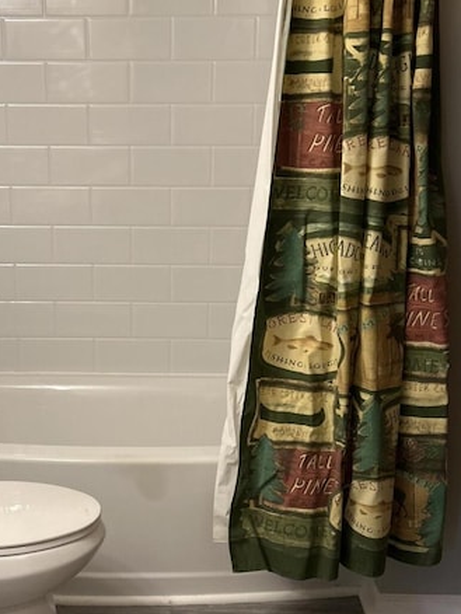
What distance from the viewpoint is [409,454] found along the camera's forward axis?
2.22 meters

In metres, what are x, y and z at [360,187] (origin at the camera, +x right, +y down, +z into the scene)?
(0.29, -0.27, 2.04)

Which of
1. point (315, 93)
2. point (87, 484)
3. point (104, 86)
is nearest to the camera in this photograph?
point (315, 93)

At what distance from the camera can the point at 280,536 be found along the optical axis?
7.37ft

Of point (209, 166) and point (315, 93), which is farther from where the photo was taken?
point (209, 166)

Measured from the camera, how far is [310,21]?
6.63 feet

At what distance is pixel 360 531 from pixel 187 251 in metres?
1.27

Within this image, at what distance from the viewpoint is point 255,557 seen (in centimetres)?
229

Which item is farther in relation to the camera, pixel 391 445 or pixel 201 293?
pixel 201 293

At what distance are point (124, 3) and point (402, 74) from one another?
1.25 metres

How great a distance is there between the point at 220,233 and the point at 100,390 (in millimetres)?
694

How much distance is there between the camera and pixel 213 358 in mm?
3199

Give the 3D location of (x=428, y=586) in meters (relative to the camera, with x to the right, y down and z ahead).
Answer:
(0.55, 0.78, 2.49)

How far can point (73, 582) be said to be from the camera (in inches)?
99.8

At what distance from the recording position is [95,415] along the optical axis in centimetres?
313

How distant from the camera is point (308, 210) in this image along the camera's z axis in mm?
2097

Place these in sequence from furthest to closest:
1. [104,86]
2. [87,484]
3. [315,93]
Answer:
[104,86], [87,484], [315,93]

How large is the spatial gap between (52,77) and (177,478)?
141cm

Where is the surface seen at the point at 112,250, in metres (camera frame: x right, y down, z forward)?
(-0.41, -0.20, 3.10)

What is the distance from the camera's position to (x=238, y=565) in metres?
2.28

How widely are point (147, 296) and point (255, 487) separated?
3.57 feet

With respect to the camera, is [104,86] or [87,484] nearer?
[87,484]

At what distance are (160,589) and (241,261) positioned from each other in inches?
45.5
